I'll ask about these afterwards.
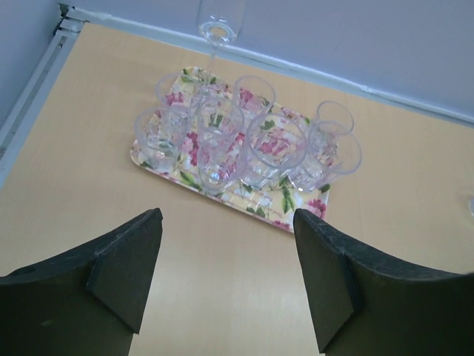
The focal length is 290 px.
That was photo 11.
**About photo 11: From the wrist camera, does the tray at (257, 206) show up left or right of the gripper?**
Right.

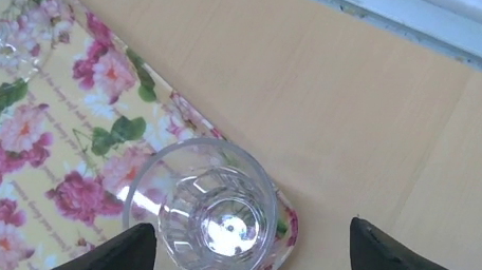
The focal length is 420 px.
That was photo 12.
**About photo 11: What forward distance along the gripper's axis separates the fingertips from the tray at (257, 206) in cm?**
15.8 centimetres.

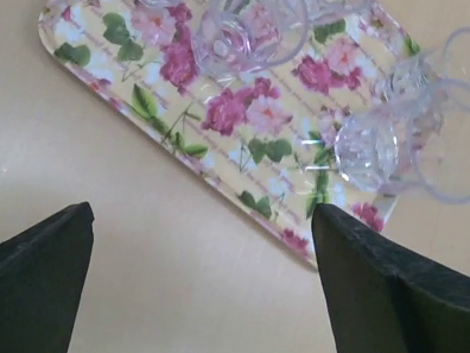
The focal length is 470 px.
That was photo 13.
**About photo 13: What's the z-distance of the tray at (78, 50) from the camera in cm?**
30.8 centimetres.

